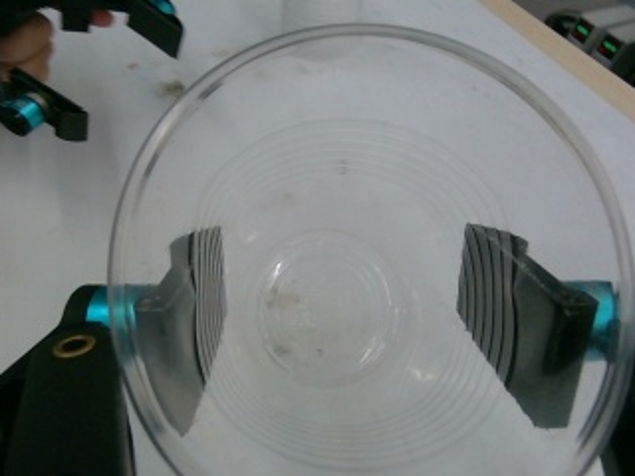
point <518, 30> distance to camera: 47.4 centimetres
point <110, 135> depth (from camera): 31.6 centimetres
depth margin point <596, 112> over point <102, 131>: 5.0 centimetres
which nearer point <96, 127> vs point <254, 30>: Point <96, 127>
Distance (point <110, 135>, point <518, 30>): 43.2 centimetres
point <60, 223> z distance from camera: 26.9 centimetres
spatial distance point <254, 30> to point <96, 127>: 18.1 centimetres
